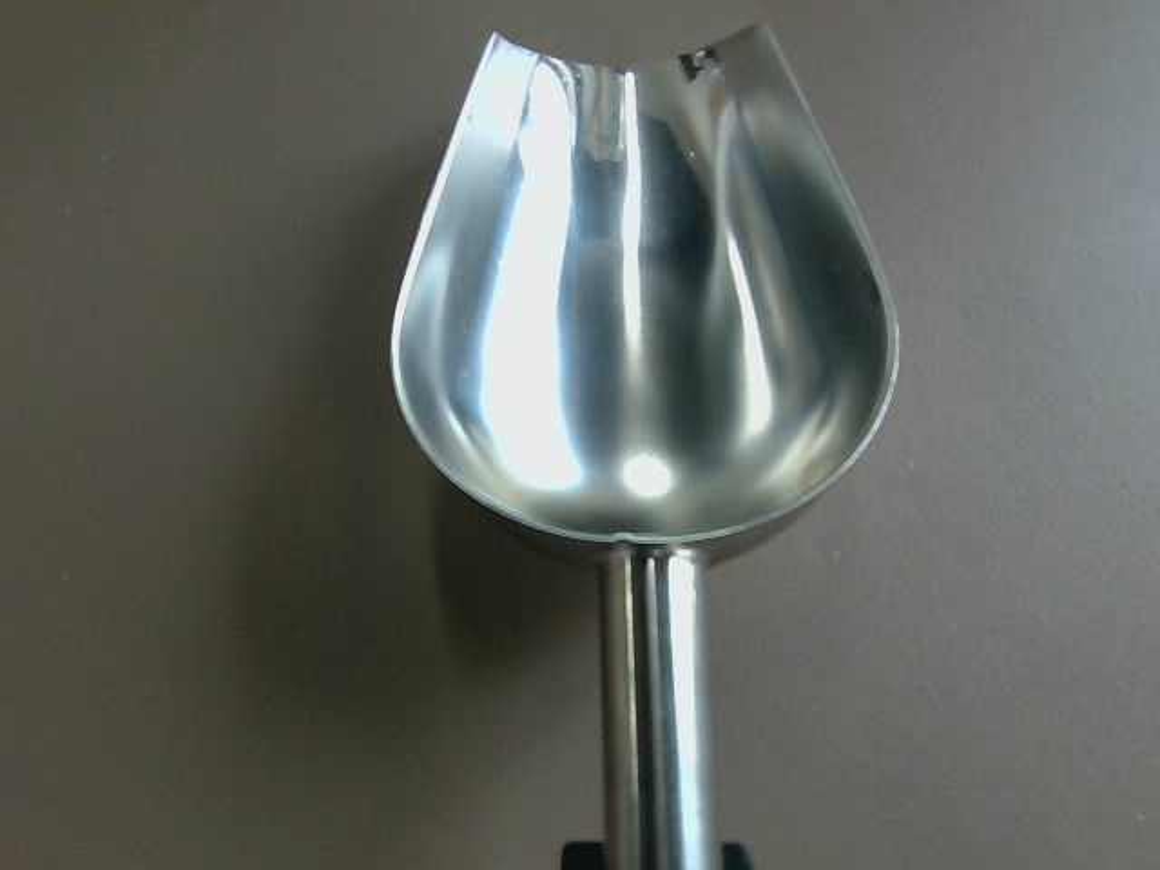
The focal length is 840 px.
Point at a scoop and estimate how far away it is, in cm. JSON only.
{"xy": [646, 334], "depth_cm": 17.7}
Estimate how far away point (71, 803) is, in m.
0.177
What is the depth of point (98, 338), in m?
0.209
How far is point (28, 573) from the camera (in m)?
0.192
